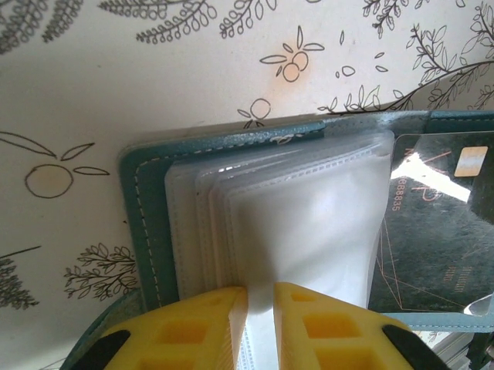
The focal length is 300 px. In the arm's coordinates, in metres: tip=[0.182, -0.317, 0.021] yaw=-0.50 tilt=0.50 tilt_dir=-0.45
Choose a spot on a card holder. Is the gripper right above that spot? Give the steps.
Card holder: pixel (146, 216)
Going straight down, the gripper lands at: (255, 295)
Gap right in the image ≈ -0.026 m
Gap up in the image ≈ 0.033 m
Image right, in the arm's axes = (cos(yaw), sin(yaw)) = (cos(-0.50), sin(-0.50)) = (0.878, -0.479)
Image up, in the arm's axes = (-sin(yaw), cos(yaw)) = (0.479, 0.878)
Move = gap right · image right + gap up · image up = -0.026 · (0.878, -0.479) + 0.033 · (0.479, 0.878) = (-0.007, 0.041) m
New position = tip + move = (0.182, -0.317) + (-0.007, 0.041) = (0.175, -0.276) m
Length of the move = √((-0.007)² + 0.041²) = 0.042 m
Lined up (within 0.02 m)? 0.042 ≥ 0.02, so no
